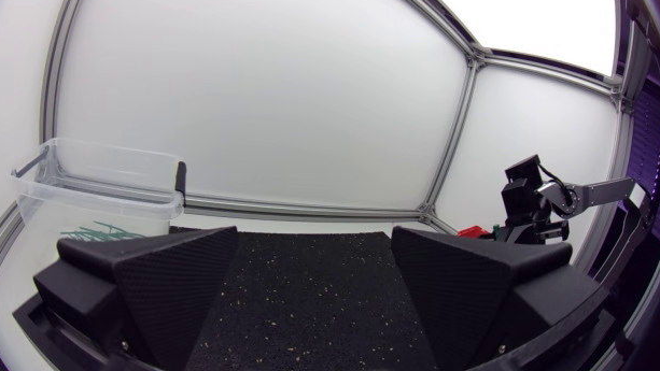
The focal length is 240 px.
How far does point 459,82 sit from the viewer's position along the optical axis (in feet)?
2.85

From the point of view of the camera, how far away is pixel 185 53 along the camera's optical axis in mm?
405

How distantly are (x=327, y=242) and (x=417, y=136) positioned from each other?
1.733ft

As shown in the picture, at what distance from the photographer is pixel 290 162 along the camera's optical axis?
2.131ft

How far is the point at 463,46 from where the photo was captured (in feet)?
2.56

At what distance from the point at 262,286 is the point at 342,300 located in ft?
0.48

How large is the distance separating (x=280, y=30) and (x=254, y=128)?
0.25 meters

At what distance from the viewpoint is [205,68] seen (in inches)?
17.43

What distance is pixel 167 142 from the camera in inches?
18.39

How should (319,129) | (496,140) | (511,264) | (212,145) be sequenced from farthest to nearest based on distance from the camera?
(496,140) → (319,129) → (212,145) → (511,264)

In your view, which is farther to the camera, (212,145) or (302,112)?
(302,112)

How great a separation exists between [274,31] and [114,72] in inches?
15.38

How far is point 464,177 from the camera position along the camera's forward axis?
0.91 meters

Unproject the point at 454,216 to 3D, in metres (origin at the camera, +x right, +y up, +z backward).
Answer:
(0.527, -0.138, -0.931)

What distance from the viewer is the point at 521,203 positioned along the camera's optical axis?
0.883 ft

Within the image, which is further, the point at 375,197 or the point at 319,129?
the point at 375,197

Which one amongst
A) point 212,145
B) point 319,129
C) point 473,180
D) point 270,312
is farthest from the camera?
point 473,180

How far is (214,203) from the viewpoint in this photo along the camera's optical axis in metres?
0.55

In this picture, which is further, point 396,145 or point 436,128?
point 436,128

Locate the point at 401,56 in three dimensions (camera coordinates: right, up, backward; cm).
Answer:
(23.4, 40.7, -68.0)

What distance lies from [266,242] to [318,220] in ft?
0.76

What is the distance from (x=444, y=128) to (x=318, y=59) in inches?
24.74

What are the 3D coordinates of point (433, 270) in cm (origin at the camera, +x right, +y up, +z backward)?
(3.6, -3.0, -7.6)
